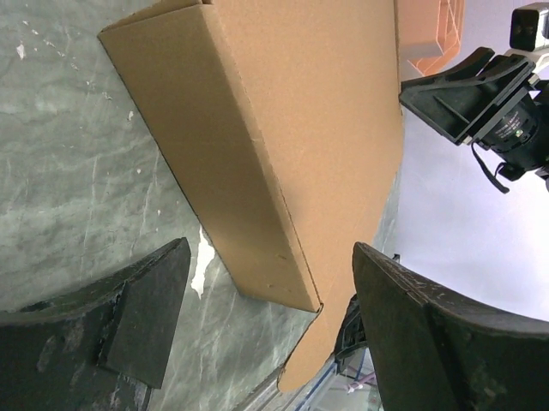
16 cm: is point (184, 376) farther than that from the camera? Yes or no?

Yes.

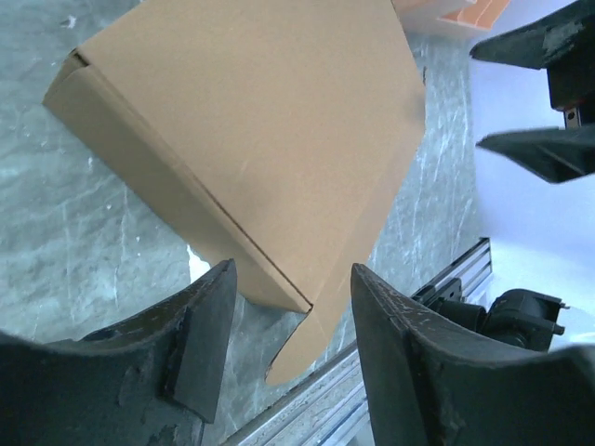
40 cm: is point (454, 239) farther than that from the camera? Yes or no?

Yes.

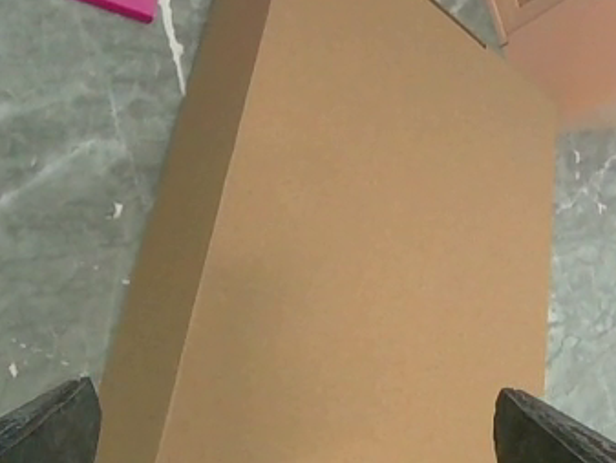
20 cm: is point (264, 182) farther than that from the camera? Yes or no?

Yes.

